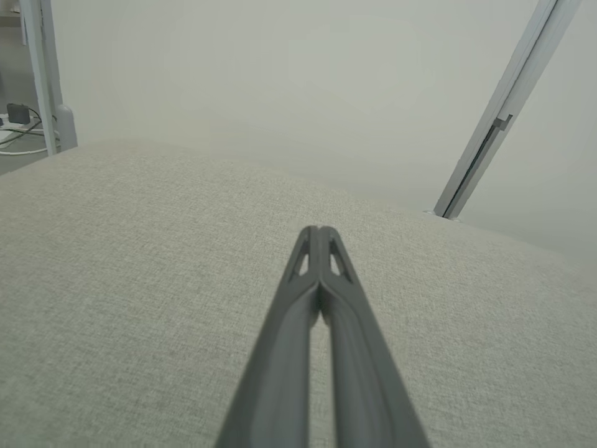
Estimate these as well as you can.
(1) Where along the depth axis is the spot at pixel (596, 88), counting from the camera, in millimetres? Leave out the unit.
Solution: 534
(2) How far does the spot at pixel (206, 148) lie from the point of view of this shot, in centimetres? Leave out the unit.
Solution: 81.6
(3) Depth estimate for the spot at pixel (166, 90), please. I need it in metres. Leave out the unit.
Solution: 0.759
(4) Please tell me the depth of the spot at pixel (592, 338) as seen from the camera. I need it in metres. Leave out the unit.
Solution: 0.271
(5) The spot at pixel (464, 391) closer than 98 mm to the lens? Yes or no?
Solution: no
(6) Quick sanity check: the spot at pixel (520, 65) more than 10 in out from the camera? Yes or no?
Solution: yes
